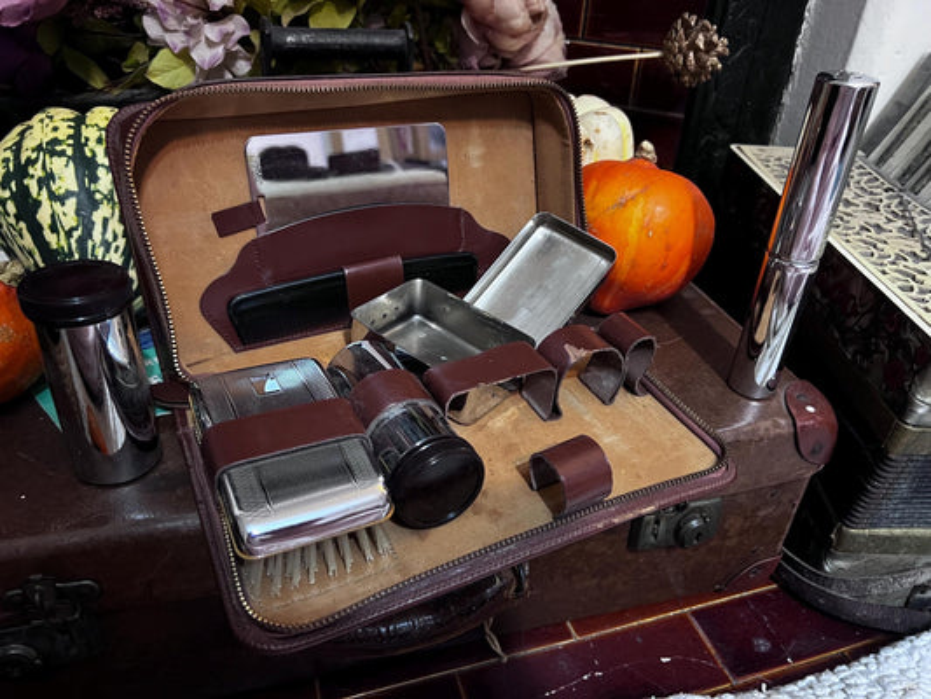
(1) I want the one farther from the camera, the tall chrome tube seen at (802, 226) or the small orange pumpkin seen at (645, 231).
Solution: small orange pumpkin
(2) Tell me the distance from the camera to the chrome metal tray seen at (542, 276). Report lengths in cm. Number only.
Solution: 59.3
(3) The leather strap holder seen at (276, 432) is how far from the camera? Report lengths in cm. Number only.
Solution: 42.4
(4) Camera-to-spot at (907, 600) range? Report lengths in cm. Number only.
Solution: 61.9
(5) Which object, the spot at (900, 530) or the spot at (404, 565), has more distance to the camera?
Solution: spot at (900, 530)
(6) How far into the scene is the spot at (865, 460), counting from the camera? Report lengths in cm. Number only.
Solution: 57.2
